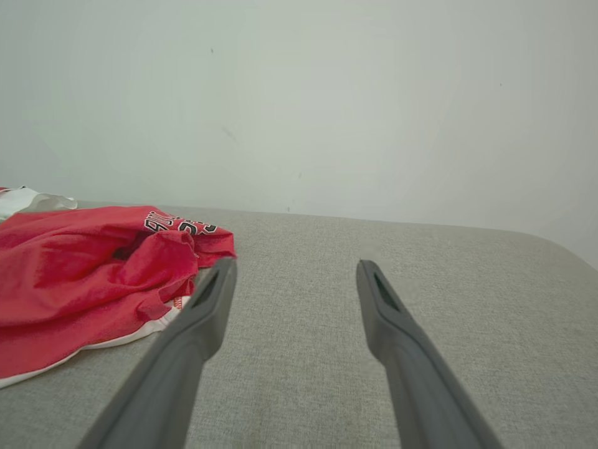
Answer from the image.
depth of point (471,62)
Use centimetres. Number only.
54.2

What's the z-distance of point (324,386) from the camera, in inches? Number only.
7.7

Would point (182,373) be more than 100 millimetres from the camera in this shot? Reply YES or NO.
NO.

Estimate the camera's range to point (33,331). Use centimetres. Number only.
20.1

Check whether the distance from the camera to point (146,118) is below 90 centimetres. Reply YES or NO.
YES.

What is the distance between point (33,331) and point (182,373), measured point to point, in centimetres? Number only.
20.6

